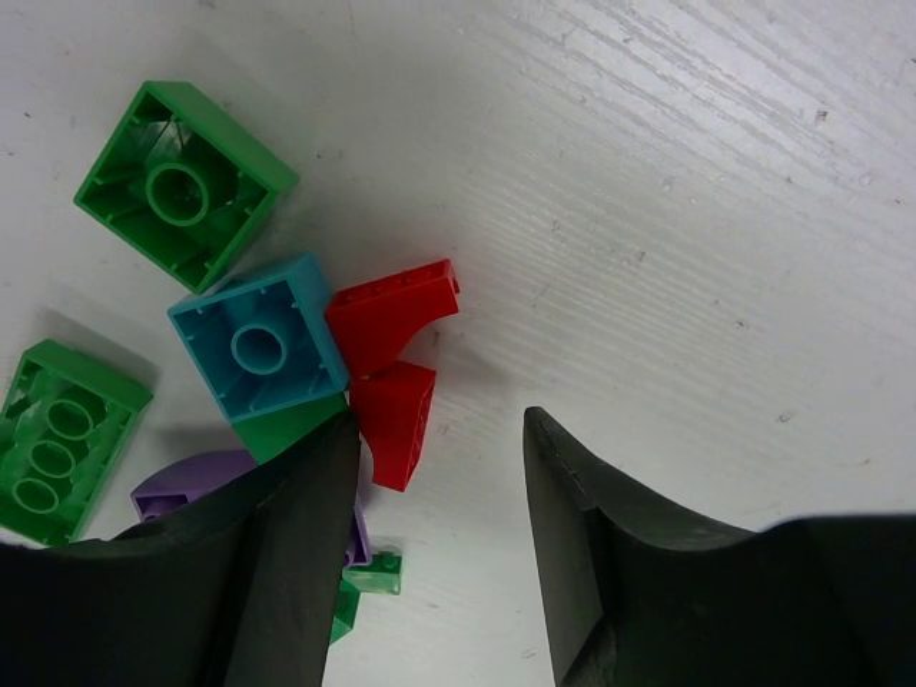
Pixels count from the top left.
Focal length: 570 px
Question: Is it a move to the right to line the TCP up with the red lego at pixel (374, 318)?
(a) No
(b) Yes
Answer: (a)

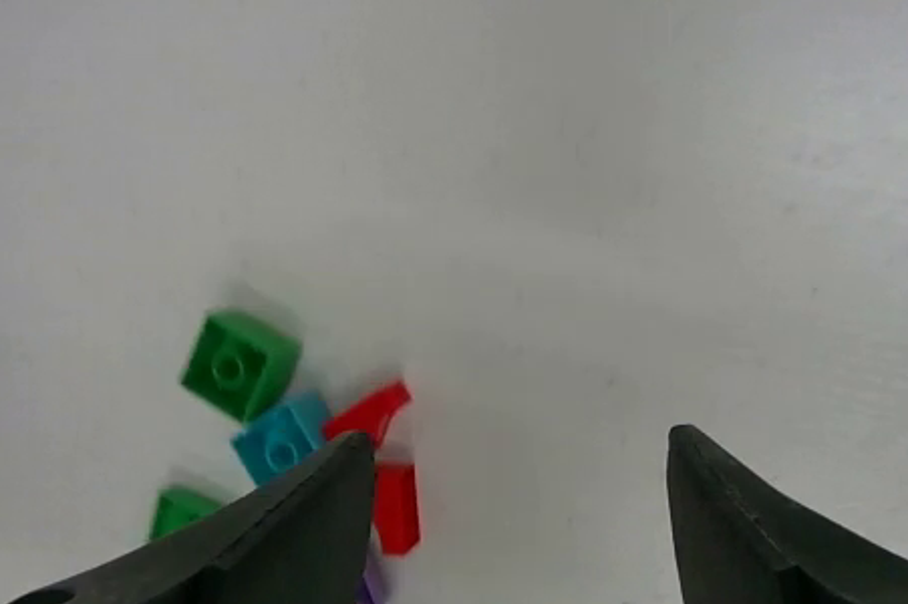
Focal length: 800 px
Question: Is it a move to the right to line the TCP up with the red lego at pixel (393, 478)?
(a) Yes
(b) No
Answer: (b)

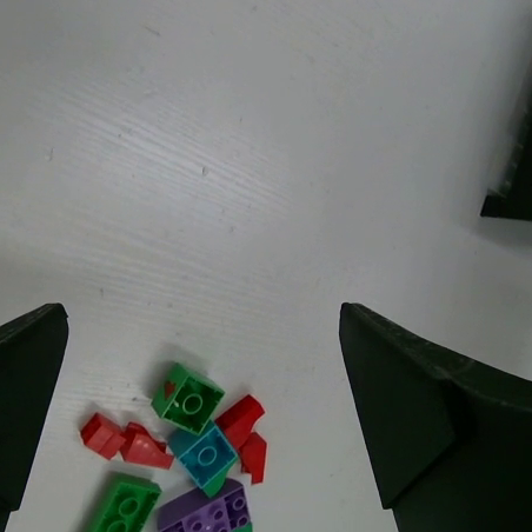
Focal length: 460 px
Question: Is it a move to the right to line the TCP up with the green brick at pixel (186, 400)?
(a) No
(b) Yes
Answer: (a)

